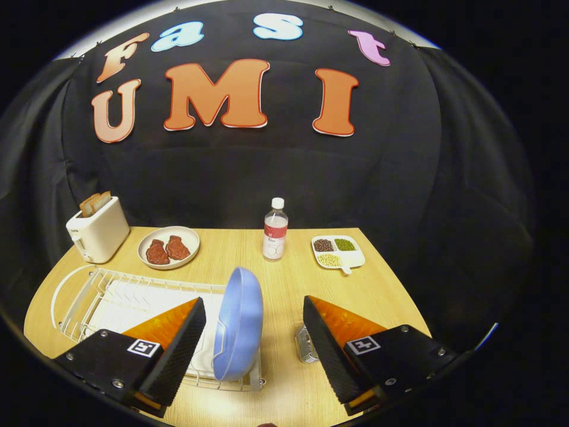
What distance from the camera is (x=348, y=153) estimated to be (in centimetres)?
63.6

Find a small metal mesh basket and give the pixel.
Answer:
(306,344)

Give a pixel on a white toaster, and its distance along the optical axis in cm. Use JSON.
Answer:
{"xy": [98, 231], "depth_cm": 33.7}

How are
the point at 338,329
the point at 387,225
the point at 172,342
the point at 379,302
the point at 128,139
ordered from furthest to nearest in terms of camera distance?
1. the point at 387,225
2. the point at 128,139
3. the point at 379,302
4. the point at 338,329
5. the point at 172,342

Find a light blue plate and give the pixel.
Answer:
(237, 323)

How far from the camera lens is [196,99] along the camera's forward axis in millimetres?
475

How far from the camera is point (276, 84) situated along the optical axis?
491mm

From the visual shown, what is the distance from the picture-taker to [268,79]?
1.569ft

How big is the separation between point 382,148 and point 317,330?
0.74 metres

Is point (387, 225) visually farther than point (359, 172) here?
Yes

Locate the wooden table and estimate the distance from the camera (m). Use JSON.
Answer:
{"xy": [389, 296], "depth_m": 0.401}

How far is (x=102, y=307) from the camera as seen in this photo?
23.1 cm

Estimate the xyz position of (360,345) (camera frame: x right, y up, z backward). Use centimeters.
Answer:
(4.0, -6.9, -6.5)

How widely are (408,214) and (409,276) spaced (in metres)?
0.39

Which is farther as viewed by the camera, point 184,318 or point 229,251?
point 229,251

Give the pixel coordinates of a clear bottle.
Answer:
(275, 231)

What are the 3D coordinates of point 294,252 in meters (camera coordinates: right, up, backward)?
(0.033, -0.129, -0.558)

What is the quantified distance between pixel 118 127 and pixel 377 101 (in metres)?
0.98

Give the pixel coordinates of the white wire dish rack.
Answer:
[105,290]

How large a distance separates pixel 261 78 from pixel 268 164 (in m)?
0.34

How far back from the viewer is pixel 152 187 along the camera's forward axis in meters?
0.61

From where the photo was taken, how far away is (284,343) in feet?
0.90

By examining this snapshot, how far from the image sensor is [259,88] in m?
0.49
